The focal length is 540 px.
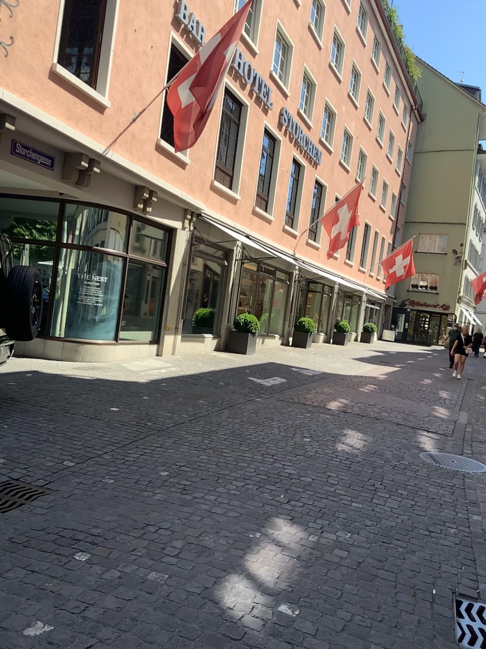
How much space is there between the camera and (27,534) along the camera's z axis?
294 cm

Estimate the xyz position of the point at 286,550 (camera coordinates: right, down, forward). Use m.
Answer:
(0.24, 1.31, 3.13)

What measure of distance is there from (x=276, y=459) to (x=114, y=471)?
151 centimetres

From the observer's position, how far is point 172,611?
236 cm

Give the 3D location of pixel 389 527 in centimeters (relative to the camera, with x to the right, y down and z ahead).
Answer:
(100, 141, 373)

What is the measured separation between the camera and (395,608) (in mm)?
2697

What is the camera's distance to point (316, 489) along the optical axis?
4266mm

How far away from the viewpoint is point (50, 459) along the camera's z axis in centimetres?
431

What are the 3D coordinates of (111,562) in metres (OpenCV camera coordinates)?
(-0.66, 1.20, 2.71)

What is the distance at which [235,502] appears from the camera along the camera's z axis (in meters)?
3.77

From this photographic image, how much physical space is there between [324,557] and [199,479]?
133 centimetres

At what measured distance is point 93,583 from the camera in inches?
98.4

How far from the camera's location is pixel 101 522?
320 cm

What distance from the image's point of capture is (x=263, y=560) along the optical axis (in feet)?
9.71
